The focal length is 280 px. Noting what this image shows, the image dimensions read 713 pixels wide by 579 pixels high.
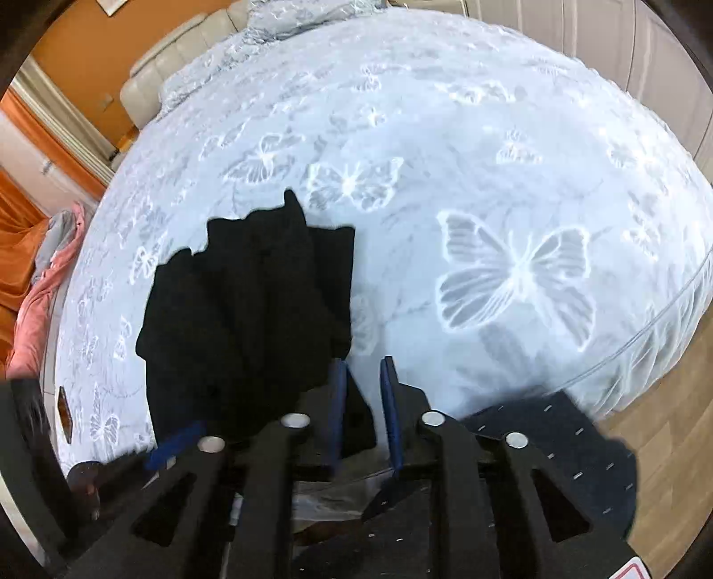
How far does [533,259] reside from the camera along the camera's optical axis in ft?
0.627

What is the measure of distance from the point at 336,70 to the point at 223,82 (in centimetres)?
74.1

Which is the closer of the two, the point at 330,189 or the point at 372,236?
the point at 372,236

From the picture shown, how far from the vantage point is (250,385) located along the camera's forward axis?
0.174 m

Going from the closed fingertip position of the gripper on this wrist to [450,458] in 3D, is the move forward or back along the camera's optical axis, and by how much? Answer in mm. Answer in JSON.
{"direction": "back", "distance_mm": 71}

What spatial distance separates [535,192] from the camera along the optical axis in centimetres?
21.4

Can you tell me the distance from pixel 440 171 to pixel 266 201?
207 millimetres

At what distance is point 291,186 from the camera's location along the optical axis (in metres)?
0.309

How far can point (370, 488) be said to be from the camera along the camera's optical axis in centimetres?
15.8

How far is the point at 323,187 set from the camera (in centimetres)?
29.2

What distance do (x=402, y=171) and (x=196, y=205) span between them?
32.7cm

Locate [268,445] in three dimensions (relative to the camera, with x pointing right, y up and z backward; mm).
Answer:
(-24, -40, -65)

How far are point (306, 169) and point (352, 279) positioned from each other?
0.176m

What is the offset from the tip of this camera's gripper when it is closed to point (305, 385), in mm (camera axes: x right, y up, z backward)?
(-35, -20, -41)

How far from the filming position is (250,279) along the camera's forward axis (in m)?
0.199

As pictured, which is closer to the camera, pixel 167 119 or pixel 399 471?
pixel 399 471

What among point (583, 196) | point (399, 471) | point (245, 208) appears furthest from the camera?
point (245, 208)

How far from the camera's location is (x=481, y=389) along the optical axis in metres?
0.168

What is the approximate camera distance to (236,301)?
0.193 m

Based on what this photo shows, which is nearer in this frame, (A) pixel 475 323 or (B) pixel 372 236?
(A) pixel 475 323

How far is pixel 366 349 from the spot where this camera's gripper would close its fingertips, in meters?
0.078

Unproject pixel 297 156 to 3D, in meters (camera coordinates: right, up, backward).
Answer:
(-0.082, 0.193, -0.334)

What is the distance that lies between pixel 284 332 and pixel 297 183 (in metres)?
0.205

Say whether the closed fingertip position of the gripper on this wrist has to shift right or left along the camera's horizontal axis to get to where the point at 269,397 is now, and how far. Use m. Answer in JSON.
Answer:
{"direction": "left", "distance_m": 0.061}

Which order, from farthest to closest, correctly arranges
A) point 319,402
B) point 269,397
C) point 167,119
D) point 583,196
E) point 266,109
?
point 167,119, point 266,109, point 583,196, point 269,397, point 319,402

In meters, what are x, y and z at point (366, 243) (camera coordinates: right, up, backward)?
(0.008, 0.050, -0.246)

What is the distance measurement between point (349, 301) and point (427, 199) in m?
0.124
